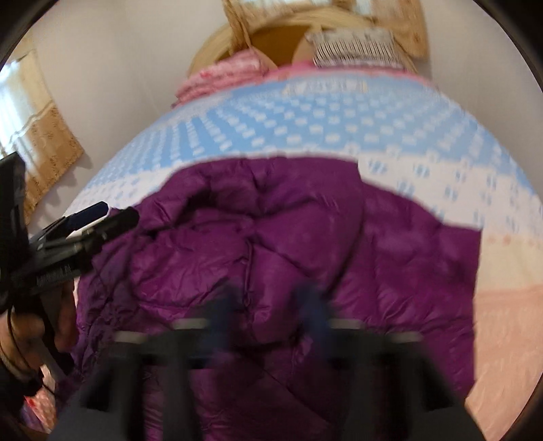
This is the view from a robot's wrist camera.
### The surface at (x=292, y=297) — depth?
Somewhere near 13.0cm.

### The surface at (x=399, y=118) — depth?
Somewhere near 33.9cm.

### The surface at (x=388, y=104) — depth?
Somewhere near 39.7cm.

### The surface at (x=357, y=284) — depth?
Somewhere near 14.0cm.

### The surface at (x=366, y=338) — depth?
Somewhere near 6.4cm.

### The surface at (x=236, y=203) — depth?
Somewhere near 20.9cm.

